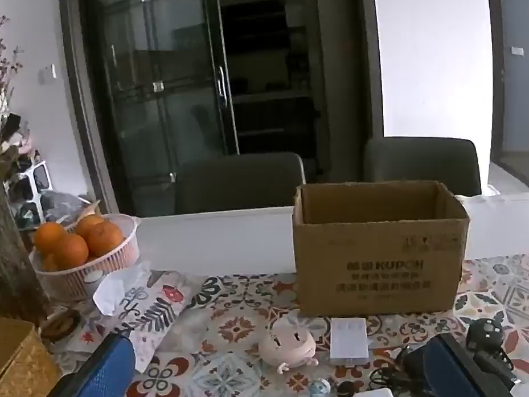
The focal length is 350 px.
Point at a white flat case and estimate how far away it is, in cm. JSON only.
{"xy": [347, 340], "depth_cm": 43.5}
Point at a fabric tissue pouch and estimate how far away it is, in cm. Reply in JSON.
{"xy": [147, 306], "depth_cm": 47.2}
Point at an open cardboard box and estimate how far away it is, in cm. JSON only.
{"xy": [378, 248], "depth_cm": 43.3}
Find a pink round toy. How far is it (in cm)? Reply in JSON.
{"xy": [287, 346], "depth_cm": 41.3}
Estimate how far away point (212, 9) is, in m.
1.42
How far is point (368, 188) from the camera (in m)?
0.55
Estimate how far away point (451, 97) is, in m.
1.46
